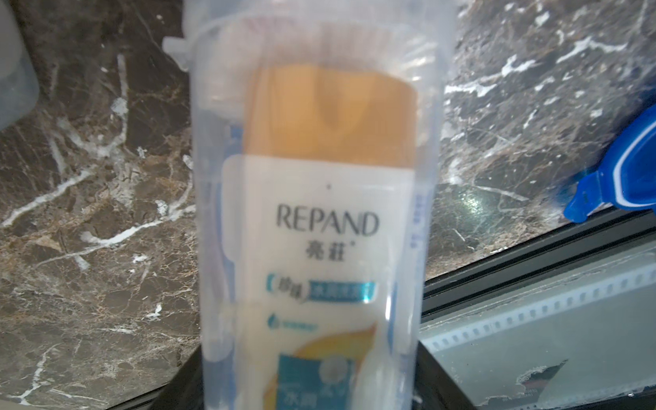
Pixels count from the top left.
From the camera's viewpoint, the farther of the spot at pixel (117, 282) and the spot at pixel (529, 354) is the spot at pixel (529, 354).
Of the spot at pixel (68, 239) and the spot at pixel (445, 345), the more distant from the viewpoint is the spot at pixel (445, 345).
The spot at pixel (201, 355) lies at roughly 7.8 cm from the camera.
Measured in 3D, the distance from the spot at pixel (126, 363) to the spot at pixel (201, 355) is 29.6 cm.
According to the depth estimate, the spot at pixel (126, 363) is 27.6 cm from the camera.
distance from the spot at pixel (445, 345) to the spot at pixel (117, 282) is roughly 33.3 cm
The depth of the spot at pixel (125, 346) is 25.6 cm.
